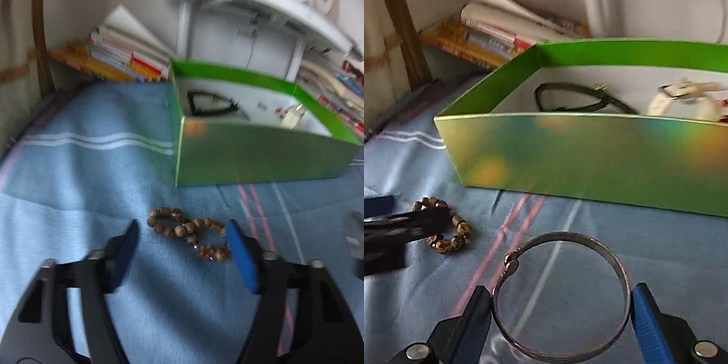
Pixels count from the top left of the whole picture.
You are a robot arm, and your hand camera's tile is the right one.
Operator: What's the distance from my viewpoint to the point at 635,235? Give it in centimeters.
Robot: 19.6 centimeters
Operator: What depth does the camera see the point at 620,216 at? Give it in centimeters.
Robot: 21.3 centimeters
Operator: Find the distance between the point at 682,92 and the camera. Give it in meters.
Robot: 0.223 meters
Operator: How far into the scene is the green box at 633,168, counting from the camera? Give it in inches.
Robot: 7.6 inches
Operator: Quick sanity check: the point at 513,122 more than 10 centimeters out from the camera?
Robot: Yes
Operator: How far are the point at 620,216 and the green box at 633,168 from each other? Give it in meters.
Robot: 0.039 meters
